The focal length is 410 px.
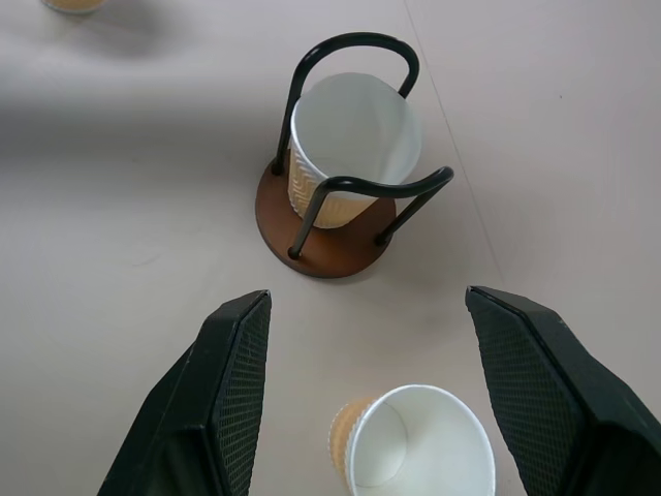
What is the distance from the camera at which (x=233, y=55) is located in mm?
324

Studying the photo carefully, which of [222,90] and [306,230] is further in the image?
[222,90]

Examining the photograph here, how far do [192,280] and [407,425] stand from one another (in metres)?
0.168

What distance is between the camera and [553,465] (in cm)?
6.7

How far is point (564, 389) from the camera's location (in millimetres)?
64

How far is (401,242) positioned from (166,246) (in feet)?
0.549

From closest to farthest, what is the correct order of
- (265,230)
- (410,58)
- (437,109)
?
(410,58) → (265,230) → (437,109)

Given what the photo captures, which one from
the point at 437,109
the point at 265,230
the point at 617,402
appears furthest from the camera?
the point at 437,109

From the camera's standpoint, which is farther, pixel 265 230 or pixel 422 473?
pixel 265 230

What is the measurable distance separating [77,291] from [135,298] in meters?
0.034

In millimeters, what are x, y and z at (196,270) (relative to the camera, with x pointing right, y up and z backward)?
(-87, -15, -275)

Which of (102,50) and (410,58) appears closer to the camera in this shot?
(410,58)

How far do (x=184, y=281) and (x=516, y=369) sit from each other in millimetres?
233

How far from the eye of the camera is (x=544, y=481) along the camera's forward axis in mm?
70

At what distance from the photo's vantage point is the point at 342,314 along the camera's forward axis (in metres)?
0.284

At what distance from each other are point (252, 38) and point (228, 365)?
327mm

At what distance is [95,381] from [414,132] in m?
0.242

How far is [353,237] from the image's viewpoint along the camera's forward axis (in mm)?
295

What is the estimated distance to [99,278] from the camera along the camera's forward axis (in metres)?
0.259

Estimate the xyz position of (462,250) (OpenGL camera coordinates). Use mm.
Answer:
(107, -2, -317)

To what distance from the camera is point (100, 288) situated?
0.258 meters

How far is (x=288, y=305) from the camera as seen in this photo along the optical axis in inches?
11.00

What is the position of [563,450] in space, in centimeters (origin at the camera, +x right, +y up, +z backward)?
(3.8, -3.2, -6.4)
